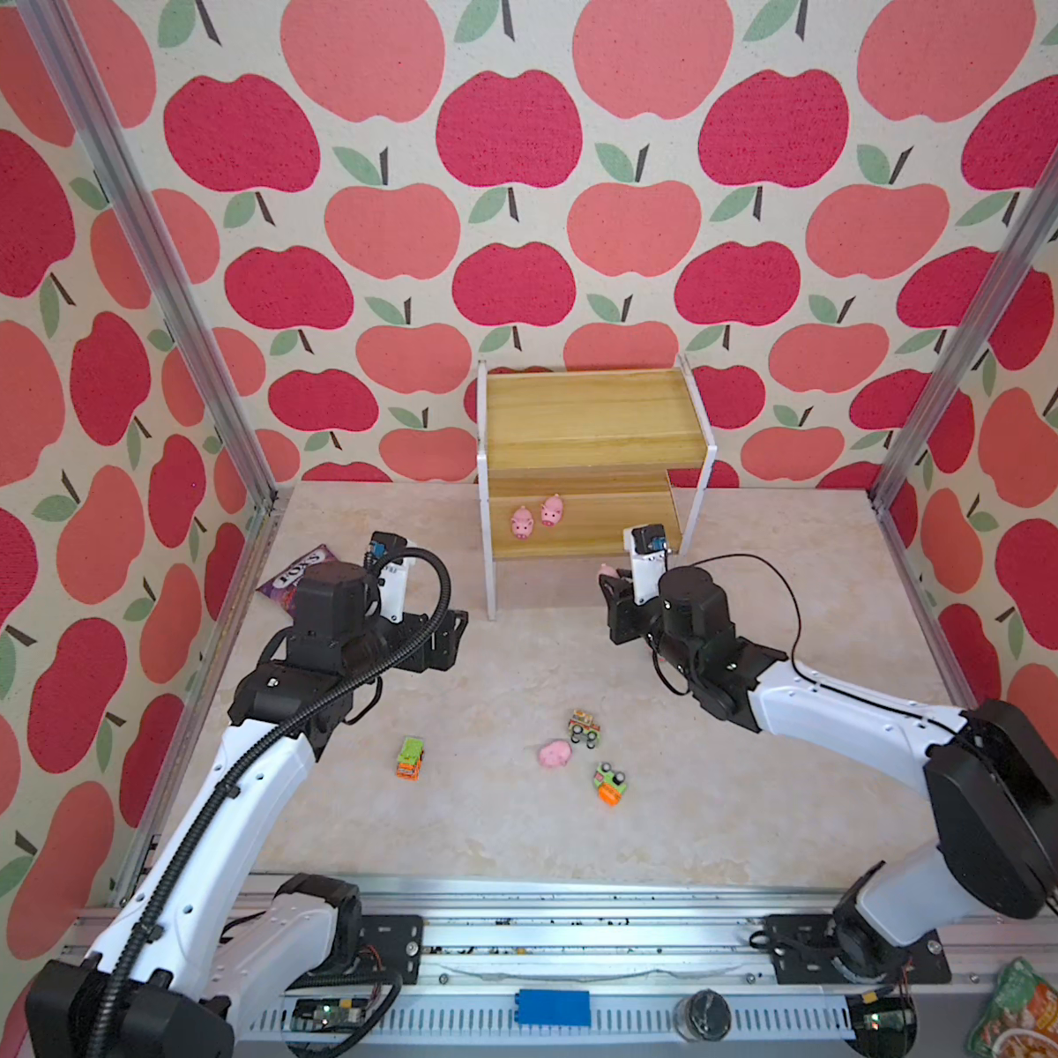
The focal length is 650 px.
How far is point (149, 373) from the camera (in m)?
0.919
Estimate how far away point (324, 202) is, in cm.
87.3
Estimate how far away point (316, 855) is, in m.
0.827
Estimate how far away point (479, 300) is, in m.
0.988
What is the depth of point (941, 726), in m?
0.490
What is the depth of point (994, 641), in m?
0.963
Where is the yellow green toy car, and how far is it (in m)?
(583, 727), 0.903 m
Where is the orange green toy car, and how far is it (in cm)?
(409, 762), 87.5 cm
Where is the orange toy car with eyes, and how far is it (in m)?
(610, 784), 0.859 m
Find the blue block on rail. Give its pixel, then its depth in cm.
(532, 1007), 70.3 cm
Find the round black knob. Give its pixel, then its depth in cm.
(704, 1016), 62.8 cm
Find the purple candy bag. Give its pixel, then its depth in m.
(282, 586), 1.062 m
